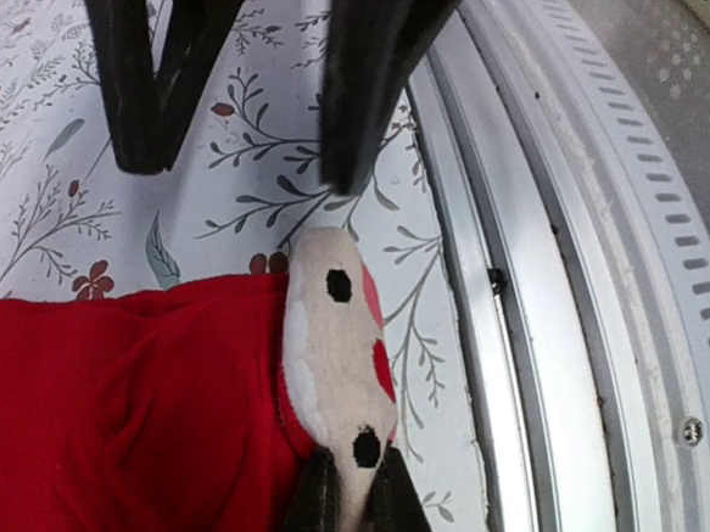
Input: What's the distance from my viewpoint to the point at (625,306) in mm?
Output: Roughly 126 mm from the viewpoint.
Input: Which is nearer to us in this shot, the point at (506,104) or the point at (67,331)?
Output: The point at (67,331), I think.
Input: Is the point at (470,33) less than 100 mm from the camera? Reply YES or NO.
Output: NO
Input: I need to know: is the point at (428,290) over 300 mm from the camera? Reply YES or NO.
Output: NO
Input: i need the depth for the point at (124,322)
Answer in mm.
Output: 105 mm or so.
Input: Depth estimate for the point at (608,458), please. Answer in mm.
Output: It's roughly 106 mm from the lens.
